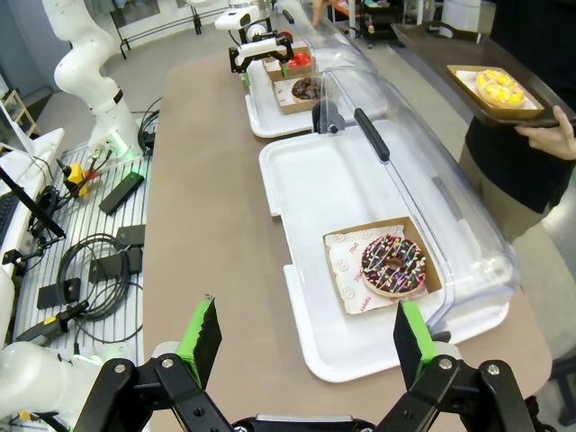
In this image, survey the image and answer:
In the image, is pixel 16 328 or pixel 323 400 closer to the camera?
pixel 323 400

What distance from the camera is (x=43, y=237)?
0.715m

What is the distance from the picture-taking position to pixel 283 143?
0.633 meters

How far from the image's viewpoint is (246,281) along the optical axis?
0.495m

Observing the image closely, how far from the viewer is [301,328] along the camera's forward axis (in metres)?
0.418

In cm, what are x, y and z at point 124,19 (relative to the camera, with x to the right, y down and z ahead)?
(-209.8, -260.6, 323.2)

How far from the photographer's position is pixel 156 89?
2666 millimetres

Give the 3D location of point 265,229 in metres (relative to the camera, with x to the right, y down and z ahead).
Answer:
(-0.039, 0.010, 0.547)

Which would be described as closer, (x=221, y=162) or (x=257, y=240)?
(x=257, y=240)

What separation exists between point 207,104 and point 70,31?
44.5 centimetres

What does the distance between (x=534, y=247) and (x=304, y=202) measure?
1.491 metres

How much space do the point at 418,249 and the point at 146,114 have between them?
3.443ft

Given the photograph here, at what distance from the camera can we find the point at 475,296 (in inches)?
10.91

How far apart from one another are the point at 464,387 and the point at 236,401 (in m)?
0.376

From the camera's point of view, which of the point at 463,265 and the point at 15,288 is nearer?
the point at 463,265

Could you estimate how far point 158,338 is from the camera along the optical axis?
0.450 meters

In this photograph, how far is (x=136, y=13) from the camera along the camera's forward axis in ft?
10.601

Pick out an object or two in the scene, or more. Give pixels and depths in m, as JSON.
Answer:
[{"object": "sprinkled donut", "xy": [393, 262], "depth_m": 0.435}]
